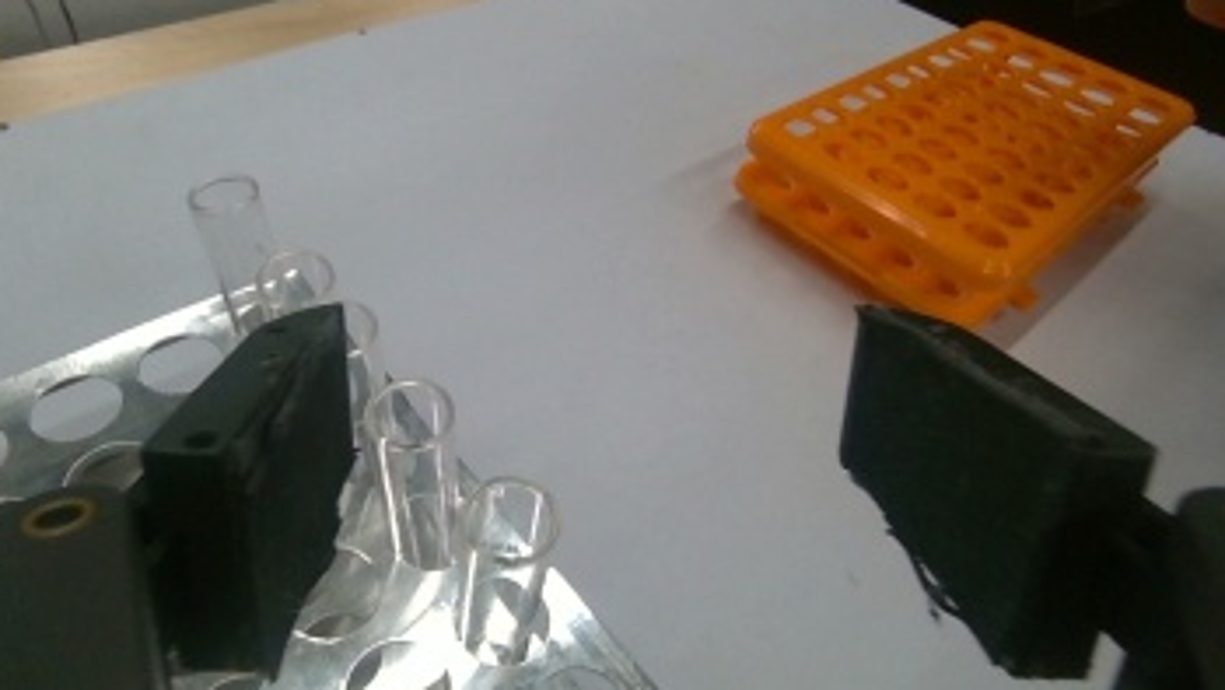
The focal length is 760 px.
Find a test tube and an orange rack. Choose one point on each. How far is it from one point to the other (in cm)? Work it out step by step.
Test tube: pixel (225, 201), depth ≈ 16.4 cm
Orange rack: pixel (936, 173), depth ≈ 32.6 cm
Offset across the image ≈ 24.7 cm
Depth offset = 32.6 - 16.4 = 16.2 cm
Total distance = √(offset across the image² + depth offset²) = √(24.7² + 16.2²) = 29.5 cm
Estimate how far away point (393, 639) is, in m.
0.141
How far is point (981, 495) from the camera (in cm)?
7.7
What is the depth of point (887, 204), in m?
0.306
